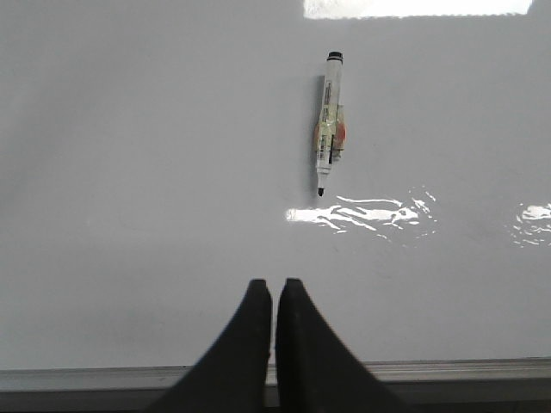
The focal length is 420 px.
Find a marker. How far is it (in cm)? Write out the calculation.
Pixel: (325, 129)
Edges: (319, 195), (335, 52)
Span in pixels = √((335 − 319)² + (195 − 52)²) = 144 px
Physical span ≈ 13.7 cm
Depth = focal length × physical span / span in pixels = 420 × 13.7 / 144 = 40.0 cm
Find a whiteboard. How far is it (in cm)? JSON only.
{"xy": [157, 180], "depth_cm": 40.6}
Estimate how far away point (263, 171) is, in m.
0.410
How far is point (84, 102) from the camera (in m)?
0.413
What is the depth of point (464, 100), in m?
0.425
